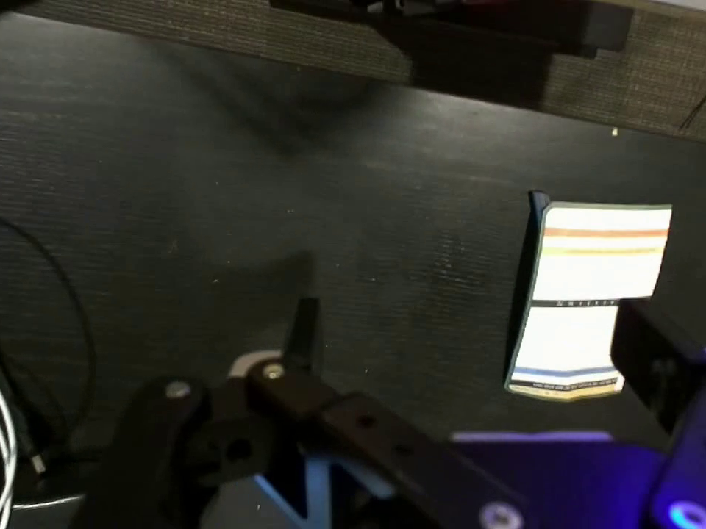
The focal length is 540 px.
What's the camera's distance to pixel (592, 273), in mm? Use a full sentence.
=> The depth of pixel (592, 273) is 374 millimeters.
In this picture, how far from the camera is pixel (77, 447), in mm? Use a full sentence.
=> The z-distance from the camera to pixel (77, 447) is 372 millimeters.
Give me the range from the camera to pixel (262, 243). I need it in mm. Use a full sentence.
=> Seen from the camera, pixel (262, 243) lies at a depth of 342 millimeters.
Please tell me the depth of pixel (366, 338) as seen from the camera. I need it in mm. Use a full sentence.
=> Pixel (366, 338) has a depth from the camera of 373 millimeters.
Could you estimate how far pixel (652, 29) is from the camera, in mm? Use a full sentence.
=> The camera is separated from pixel (652, 29) by 1008 millimeters.
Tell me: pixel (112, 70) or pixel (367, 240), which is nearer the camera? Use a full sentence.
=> Of pixel (112, 70) and pixel (367, 240), the lower depth value goes to pixel (112, 70).
